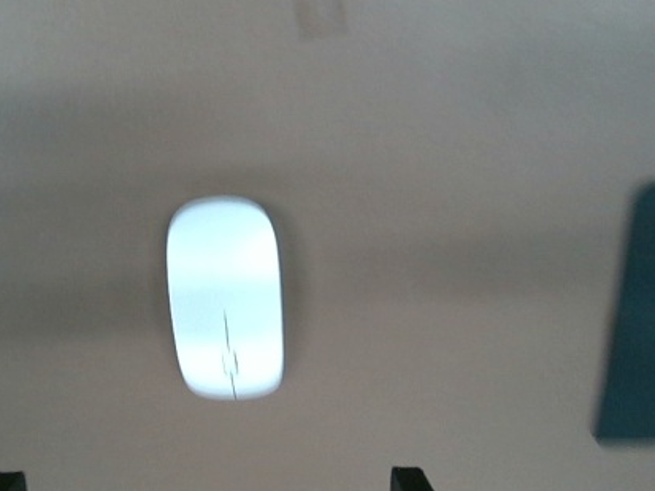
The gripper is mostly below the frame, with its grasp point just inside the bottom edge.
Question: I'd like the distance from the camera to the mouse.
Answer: It's 32.3cm away.

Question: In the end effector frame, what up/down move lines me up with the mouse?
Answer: Shift 2.2cm up to line up.

